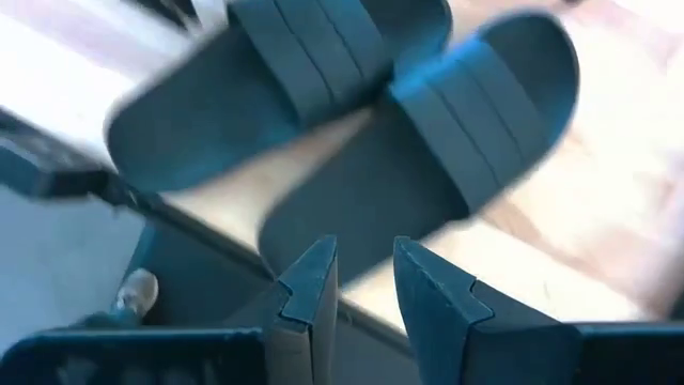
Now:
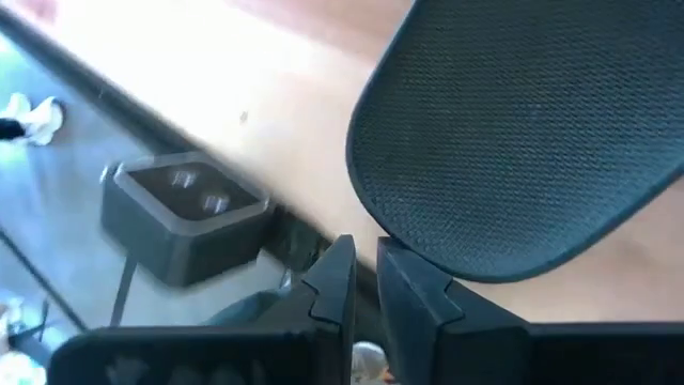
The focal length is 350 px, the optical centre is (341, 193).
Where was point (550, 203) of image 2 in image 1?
[221, 152]
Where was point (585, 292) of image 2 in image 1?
[251, 196]
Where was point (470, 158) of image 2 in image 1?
[193, 135]
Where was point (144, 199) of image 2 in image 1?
[19, 150]
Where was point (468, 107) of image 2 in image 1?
[192, 115]
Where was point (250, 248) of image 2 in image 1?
[86, 186]
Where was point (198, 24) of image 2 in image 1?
[49, 55]
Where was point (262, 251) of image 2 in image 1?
[93, 192]
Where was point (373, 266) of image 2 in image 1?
[162, 197]
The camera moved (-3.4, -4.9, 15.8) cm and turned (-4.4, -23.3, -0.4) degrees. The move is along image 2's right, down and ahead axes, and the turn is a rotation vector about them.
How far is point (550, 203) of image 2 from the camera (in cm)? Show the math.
Same point in image 1: (221, 152)
Lens distortion: small
Corrected for the turn = (221, 152) rotated by (4.4, 23.3, 0.4) degrees = (368, 127)
Parallax in x = 368 − 550 = -182 px
Pixels from centre = 368 − 341 = 27 px
Depth = (focal length × move right − pixels from centre × move ahead) / parallax = (350 × (-3.4) − 27 × 15.8) / (-182) = (-1190 − 426.6) / (-182) = -1616.6 / (-182) = 8.9 cm
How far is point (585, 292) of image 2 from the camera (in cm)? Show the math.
Same point in image 1: (251, 196)
Lens distortion: small
Corrected for the turn = (251, 196) rotated by (4.4, 23.3, 0.4) degrees = (396, 169)
Parallax in x = 396 − 585 = -189 px
Pixels from centre = 396 − 341 = 55 px
Depth = (focal length × move right − pixels from centre × move ahead) / parallax = (350 × (-3.4) − 55 × 15.8) / (-189) = (-1190 − 869) / (-189) = -2059 / (-189) = 10.9 cm
